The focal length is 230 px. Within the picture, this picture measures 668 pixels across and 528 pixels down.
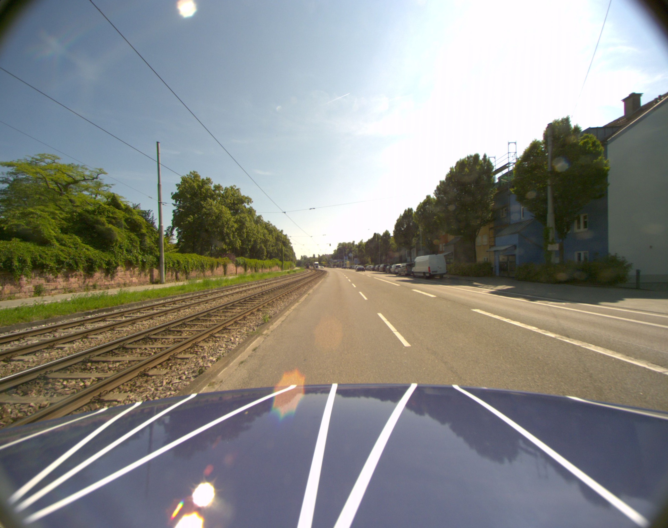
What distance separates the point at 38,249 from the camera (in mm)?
11499

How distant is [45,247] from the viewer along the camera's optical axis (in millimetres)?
11953

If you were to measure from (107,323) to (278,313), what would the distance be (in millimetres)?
5539

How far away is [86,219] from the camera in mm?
13921

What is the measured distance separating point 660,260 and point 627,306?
12282 mm

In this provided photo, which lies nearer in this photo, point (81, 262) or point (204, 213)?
point (81, 262)

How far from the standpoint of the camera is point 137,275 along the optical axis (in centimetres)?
1746

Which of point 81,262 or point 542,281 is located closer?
point 81,262

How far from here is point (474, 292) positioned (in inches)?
523

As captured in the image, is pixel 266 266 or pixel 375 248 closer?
pixel 266 266

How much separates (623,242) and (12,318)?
1160 inches

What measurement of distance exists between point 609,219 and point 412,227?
30.5 meters

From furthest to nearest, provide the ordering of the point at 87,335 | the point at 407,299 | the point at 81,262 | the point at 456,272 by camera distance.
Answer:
the point at 456,272, the point at 81,262, the point at 407,299, the point at 87,335

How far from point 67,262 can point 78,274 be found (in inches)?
41.8

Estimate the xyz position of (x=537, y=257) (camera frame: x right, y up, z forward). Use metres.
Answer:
(17.05, 0.77, 19.75)

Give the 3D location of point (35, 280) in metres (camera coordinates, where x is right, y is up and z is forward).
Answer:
(-14.47, -0.69, 11.30)

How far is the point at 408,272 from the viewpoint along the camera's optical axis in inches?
1334

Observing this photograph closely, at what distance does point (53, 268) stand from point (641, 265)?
1366 inches

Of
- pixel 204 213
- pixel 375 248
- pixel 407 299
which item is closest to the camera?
pixel 407 299

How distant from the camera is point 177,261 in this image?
21561mm

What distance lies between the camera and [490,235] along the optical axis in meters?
27.6

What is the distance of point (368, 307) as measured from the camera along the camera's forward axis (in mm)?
8784

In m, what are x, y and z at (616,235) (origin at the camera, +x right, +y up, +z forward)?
(18.40, 2.03, 15.37)
